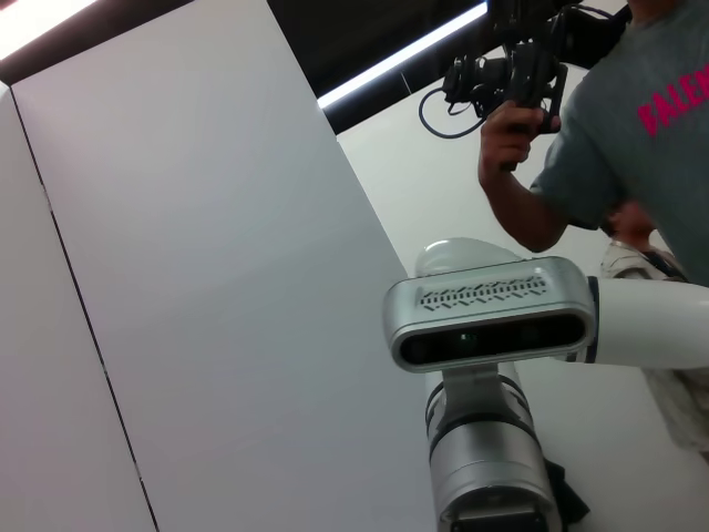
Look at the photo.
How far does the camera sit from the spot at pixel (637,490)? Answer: About 214.7cm
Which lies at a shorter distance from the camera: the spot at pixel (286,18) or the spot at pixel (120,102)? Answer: The spot at pixel (120,102)
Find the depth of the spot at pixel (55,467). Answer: About 70.7cm
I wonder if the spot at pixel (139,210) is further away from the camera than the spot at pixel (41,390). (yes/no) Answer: Yes
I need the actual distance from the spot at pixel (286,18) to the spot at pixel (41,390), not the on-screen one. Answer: About 325.1cm
